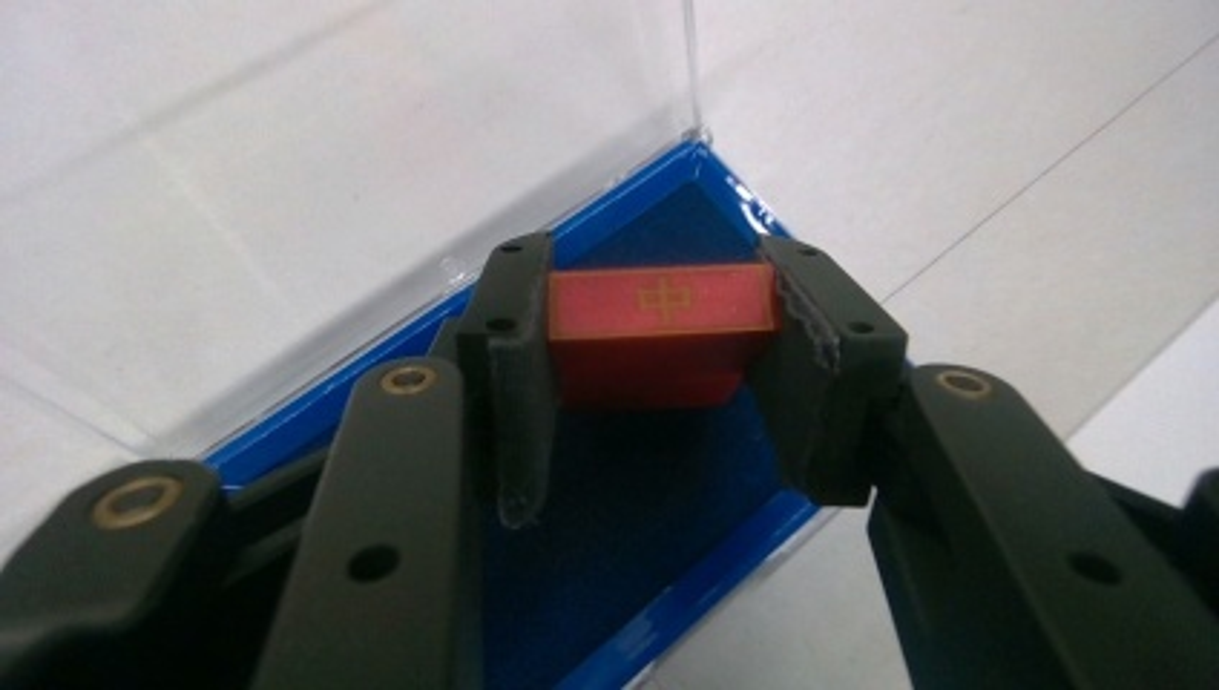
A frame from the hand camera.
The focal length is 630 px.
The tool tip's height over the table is 42 millimeters.
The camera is 142 millimeters above the table.
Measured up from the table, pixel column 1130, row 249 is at 0 millimeters.
